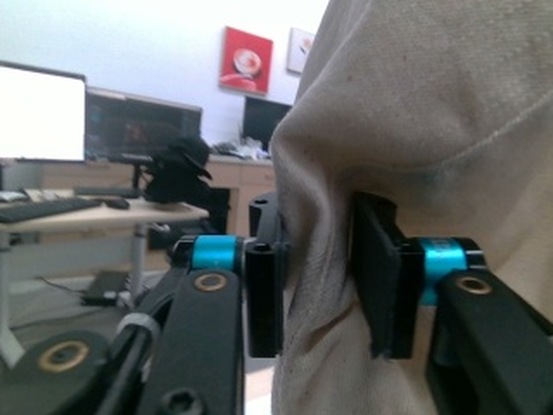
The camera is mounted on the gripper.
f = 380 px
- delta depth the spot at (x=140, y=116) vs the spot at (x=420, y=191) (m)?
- around 1.69 meters
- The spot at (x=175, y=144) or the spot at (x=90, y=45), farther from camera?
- the spot at (x=90, y=45)
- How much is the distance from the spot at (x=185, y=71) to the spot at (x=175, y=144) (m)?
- around 1.75 meters
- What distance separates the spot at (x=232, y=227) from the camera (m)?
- around 2.96 meters
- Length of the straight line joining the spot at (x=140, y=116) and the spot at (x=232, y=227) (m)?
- around 1.34 meters
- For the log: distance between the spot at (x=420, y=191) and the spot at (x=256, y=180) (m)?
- around 2.91 meters
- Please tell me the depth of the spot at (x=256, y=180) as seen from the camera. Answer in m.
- around 3.00 meters
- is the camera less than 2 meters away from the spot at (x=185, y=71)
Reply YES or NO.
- NO
